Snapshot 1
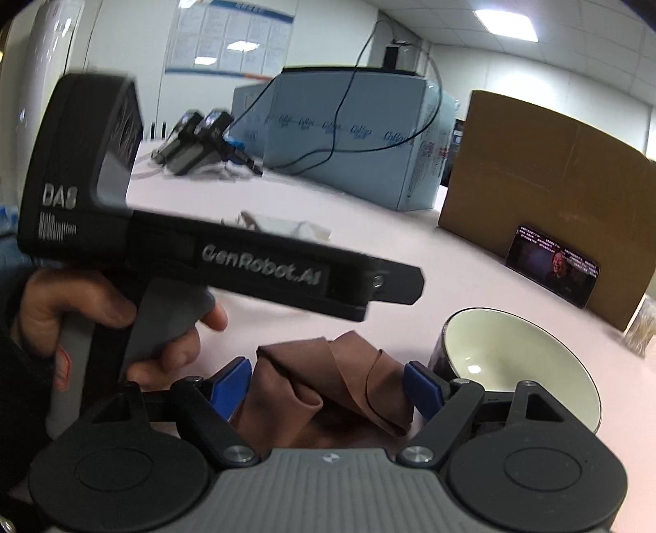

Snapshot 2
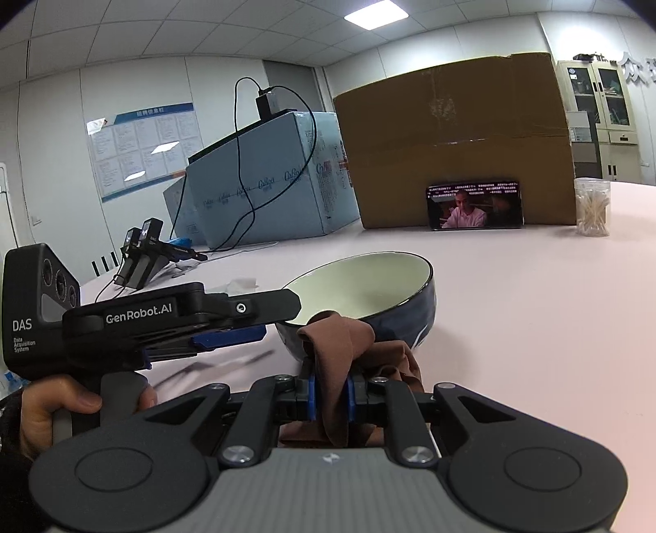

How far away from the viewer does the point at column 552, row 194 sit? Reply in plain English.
The distance from the camera to the point at column 552, row 194 is 0.372 m.
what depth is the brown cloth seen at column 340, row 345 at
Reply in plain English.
The brown cloth seen at column 340, row 345 is at a depth of 0.116 m.
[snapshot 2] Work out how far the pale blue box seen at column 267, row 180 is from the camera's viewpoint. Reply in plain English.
Seen from the camera, the pale blue box seen at column 267, row 180 lies at a depth of 0.673 m.
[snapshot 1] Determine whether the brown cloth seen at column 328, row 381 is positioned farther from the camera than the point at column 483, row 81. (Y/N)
N
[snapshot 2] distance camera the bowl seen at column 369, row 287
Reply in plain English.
The estimated depth of the bowl seen at column 369, row 287 from the camera is 0.225 m.
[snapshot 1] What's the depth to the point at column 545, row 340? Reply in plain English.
The point at column 545, row 340 lies at roughly 0.185 m from the camera.
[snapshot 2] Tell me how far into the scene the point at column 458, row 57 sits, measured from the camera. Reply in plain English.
The depth of the point at column 458, row 57 is 2.849 m.
